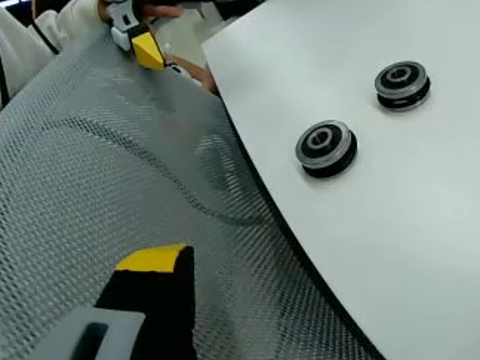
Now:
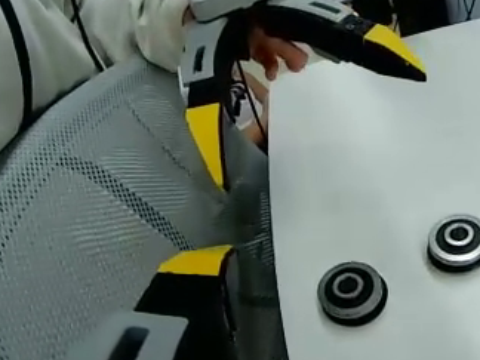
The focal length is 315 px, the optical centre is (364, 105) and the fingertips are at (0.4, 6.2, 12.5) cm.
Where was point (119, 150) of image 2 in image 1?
[95, 105]
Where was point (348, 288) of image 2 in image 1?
[321, 139]
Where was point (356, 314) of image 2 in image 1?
[332, 159]
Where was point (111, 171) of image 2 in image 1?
[95, 120]
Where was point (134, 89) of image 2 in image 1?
[92, 58]
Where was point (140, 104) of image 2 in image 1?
[100, 68]
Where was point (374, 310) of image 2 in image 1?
[347, 151]
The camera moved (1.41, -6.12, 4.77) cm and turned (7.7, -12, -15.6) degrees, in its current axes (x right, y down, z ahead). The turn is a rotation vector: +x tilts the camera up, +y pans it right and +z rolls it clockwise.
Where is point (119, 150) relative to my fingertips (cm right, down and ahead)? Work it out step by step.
In image 1: (95, 105)
Lens distortion: too large to triangulate
Depth by eye ≈ 18.3 cm
Right of the camera ≈ -18.6 cm
Down from the camera ≈ 3.4 cm
From the fingertips = (right, down, depth) - fingertips = (-18.6, 3.4, 18.3) - (0.4, 6.2, 12.5) = (-19.0, -2.8, 5.8) cm
Between the fingers? no
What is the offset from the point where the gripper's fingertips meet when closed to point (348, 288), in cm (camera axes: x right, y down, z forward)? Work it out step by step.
In image 1: (321, 139)
Lens distortion: too large to triangulate
Depth by eye ≈ 17.2 cm
Right of the camera ≈ -1.0 cm
Down from the camera ≈ 11.3 cm
From the fingertips = (right, down, depth) - fingertips = (-1.0, 11.3, 17.2) - (0.4, 6.2, 12.5) = (-1.4, 5.1, 4.7) cm
Between the fingers? no
